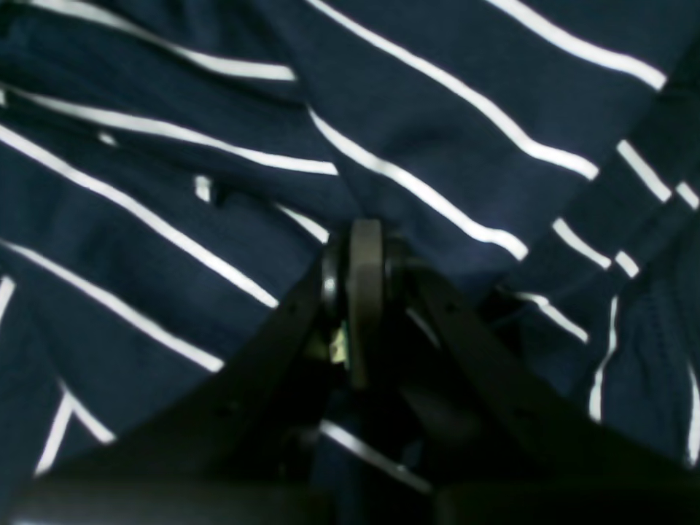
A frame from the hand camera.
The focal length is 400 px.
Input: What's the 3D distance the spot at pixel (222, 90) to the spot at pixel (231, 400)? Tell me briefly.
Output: Somewhere around 3.7 inches.
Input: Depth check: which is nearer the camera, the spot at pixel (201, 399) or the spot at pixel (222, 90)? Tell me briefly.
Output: It looks like the spot at pixel (201, 399) is nearer.
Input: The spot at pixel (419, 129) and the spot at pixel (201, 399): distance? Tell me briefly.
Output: I get 3.3 inches.
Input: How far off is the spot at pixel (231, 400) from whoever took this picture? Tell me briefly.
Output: Looks like 2.4 inches.
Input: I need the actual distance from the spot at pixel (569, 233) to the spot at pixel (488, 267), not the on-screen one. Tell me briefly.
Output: Looks like 1.2 inches.
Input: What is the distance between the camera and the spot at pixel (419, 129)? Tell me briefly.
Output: Roughly 4.2 inches.
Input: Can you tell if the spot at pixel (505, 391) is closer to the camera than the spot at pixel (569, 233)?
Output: yes
